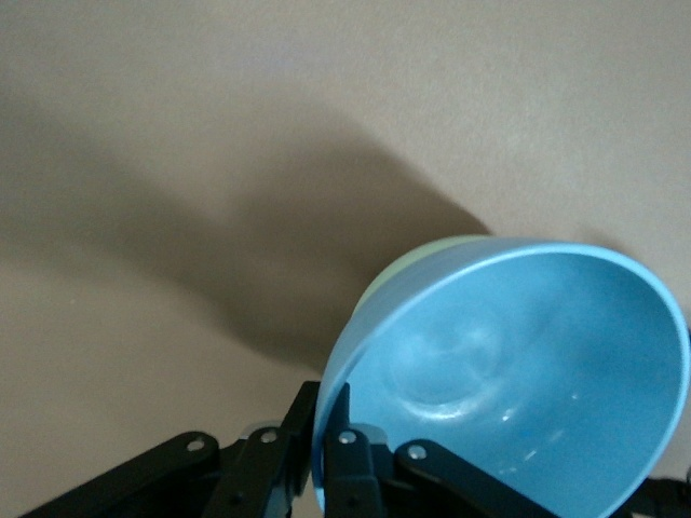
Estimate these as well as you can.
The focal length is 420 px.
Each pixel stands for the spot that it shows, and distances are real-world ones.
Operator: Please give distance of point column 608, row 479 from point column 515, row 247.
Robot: Approximately 4.1 inches.
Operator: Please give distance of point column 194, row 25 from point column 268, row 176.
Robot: Approximately 2.7 inches.
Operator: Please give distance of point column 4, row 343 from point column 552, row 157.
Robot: Approximately 12.0 inches.
